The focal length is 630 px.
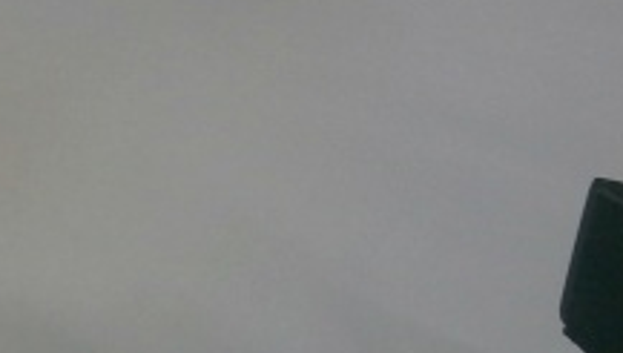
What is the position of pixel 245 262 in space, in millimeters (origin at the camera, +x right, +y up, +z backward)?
(-21, -27, -195)

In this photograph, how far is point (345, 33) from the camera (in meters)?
0.303

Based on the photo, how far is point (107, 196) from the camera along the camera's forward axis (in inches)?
8.26

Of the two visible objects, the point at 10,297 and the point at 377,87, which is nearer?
the point at 10,297

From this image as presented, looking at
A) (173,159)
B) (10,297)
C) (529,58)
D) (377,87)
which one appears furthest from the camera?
(529,58)

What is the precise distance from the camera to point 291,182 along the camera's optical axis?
0.734 feet

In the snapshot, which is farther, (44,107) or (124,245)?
(44,107)

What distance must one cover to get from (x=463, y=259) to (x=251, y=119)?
0.096 meters

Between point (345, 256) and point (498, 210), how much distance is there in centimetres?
5.7

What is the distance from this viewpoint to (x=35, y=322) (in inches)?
6.70

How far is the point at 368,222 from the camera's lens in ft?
0.699

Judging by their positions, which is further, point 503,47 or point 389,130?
point 503,47

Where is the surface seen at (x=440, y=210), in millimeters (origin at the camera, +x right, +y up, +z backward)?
(42, -11, -220)

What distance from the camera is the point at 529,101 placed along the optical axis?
0.271 m

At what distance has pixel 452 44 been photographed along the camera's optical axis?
301 millimetres

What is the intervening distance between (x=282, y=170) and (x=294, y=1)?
0.131 m

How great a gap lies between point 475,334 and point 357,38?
6.31 inches

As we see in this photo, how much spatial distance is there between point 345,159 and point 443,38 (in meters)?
0.102

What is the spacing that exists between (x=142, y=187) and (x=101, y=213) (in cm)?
1.8

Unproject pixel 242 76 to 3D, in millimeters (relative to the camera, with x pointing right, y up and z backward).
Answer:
(-31, 44, -271)

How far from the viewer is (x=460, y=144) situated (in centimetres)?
24.7

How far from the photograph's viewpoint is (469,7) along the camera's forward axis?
328 millimetres

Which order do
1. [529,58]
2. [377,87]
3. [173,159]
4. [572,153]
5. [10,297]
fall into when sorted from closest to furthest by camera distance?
[10,297] < [173,159] < [572,153] < [377,87] < [529,58]
